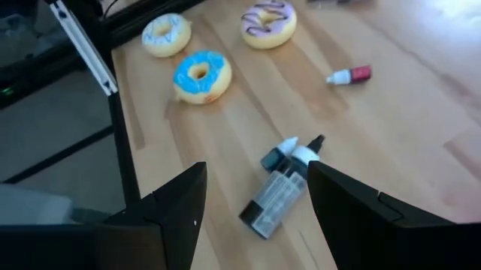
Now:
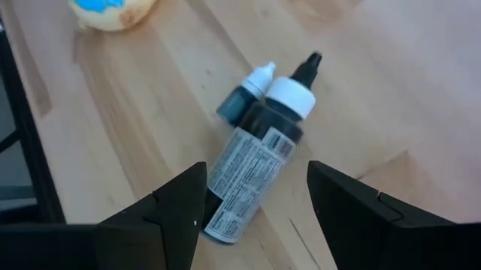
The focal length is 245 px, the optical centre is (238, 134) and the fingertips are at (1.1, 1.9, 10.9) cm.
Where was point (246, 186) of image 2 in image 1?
[278, 203]
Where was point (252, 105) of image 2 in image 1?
[283, 159]
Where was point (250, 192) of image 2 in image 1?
[280, 207]
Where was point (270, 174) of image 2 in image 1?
[291, 198]
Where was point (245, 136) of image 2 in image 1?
[279, 175]
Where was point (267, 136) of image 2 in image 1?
[291, 176]
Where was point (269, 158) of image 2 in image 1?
[292, 189]
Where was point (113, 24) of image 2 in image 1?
[198, 101]
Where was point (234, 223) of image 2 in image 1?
[269, 224]
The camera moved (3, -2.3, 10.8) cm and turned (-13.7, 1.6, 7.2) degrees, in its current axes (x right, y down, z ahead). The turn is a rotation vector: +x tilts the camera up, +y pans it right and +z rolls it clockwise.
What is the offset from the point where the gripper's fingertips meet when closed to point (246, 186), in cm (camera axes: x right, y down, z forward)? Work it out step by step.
Same point in image 1: (278, 203)
Lens distortion: small
Without the rotation = (278, 203) rotated by (13.7, -1.6, -7.2) degrees = (274, 138)
Disparity in y = 138 - 186 = -48 px
Pixels from centre = 138 - 134 = 4 px
Depth = (focal length · move down - pixels from centre · move ahead) / disparity = (245 · (-2.3) - 4 · 10.8) / (-48) = (-563.5 - 43.2) / (-48) = -606.7 / (-48) = 12.6 cm
Right of the camera = (x - centre x) · depth / focal length = (246 - 238) · 12.6 / 245 = 0.4 cm
Down from the camera = (y - centre y) · depth / focal length = (186 - 134) · 12.6 / 245 = 2.7 cm
From the fingertips = (right, down, depth) - fingertips = (0.4, 2.7, 12.6) - (1.1, 1.9, 10.9) = (-0.7, 0.8, 1.7) cm
Is that point where the fingertips would close? maybe
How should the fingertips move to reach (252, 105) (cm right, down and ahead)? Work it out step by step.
Same point in image 1: (283, 159)
Lens distortion: small
Without the rotation = (283, 159) rotated by (13.7, -1.6, -7.2) degrees = (275, 95)
Disparity in x = 275 - 252 = 23 px
Pixels from centre = 275 - 238 = 37 px
Depth = (focal length · move right - pixels from centre · move ahead) / disparity = (245 · 3 - 37 · 10.8) / 23 = (735 - 399.6) / 23 = 335.4 / 23 = 14.6 cm
Right of the camera = (x - centre x) · depth / focal length = (252 - 238) · 14.6 / 245 = 0.8 cm
Down from the camera = (y - centre y) · depth / focal length = (105 - 134) · 14.6 / 245 = -1.7 cm
From the fingertips = (right, down, depth) - fingertips = (0.8, -1.7, 14.6) - (1.1, 1.9, 10.9) = (-0.3, -3.6, 3.7) cm
Is that point where the fingertips would close? no
